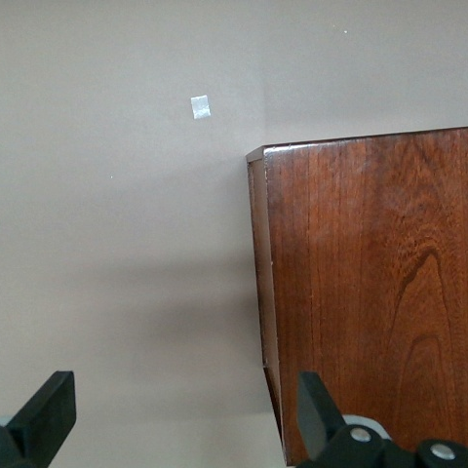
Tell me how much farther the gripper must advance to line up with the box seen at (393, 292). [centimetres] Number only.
21.0
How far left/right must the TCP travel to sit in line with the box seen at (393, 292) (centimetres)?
right: 19.2
